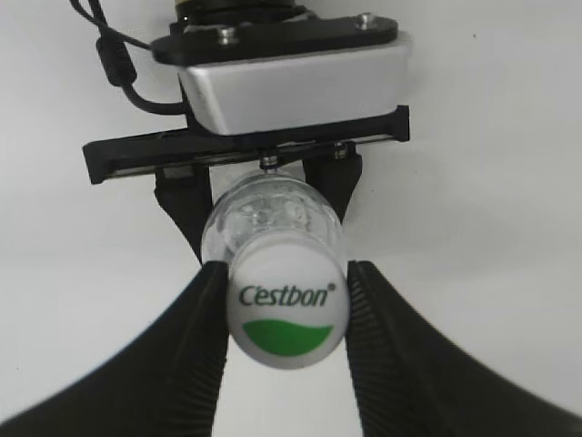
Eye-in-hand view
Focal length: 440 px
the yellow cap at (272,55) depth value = Not in view.
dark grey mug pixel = Dark grey mug not visible.
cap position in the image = (288,310)
